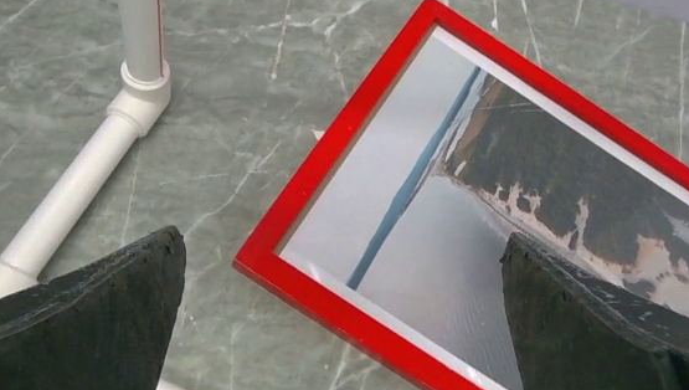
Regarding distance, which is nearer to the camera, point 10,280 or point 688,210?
point 10,280

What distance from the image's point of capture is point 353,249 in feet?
1.382

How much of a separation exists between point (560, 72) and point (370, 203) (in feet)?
0.934

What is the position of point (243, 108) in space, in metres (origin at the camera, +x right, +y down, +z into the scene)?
(-0.084, -0.073, 0.454)

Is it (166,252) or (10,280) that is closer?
(166,252)

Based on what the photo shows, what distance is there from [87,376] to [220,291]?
29.9 cm

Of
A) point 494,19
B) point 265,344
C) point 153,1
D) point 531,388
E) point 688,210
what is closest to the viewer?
point 531,388

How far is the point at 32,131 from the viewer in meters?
0.404

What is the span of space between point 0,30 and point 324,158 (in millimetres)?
276

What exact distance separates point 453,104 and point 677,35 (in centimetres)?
36.6

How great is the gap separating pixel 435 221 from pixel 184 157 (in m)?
0.209

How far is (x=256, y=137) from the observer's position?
1.467 feet

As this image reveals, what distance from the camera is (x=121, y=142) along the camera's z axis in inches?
15.49

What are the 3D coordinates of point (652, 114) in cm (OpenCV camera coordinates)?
(34.3, -8.9, 57.7)

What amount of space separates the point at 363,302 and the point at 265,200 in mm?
111

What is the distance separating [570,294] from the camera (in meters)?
0.098

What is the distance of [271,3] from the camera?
1.657ft

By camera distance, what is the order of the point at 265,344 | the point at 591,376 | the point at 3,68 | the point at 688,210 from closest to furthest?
the point at 591,376 < the point at 265,344 < the point at 3,68 < the point at 688,210

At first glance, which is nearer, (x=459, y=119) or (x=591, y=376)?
(x=591, y=376)

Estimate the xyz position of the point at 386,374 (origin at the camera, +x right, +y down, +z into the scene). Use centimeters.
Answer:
(3.2, 13.2, 39.9)

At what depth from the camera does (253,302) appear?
396 mm

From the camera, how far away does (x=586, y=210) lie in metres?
0.491

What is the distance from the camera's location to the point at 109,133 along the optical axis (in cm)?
38.9
